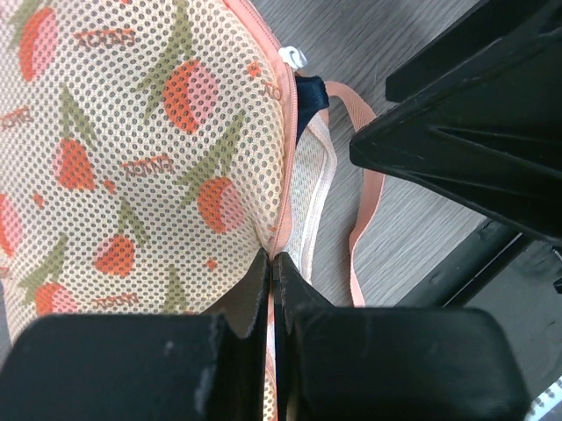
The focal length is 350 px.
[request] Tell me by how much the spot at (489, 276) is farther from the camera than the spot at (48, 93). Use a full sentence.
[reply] With the spot at (48, 93) set to zero depth, the spot at (489, 276) sits at 11.5 centimetres.
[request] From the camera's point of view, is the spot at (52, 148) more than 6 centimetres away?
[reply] yes
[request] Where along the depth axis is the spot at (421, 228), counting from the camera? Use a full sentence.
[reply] Looking through the camera, the spot at (421, 228) is about 23.4 centimetres away.
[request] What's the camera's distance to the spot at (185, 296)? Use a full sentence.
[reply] The camera is separated from the spot at (185, 296) by 16.2 centimetres.
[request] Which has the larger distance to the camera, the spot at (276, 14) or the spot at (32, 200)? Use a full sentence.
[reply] Depth comparison of the spot at (276, 14) and the spot at (32, 200): the farther is the spot at (276, 14).
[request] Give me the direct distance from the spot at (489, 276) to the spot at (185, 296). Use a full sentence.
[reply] Measured in 3D, the distance from the spot at (489, 276) to the spot at (185, 296) is 21.9 centimetres.
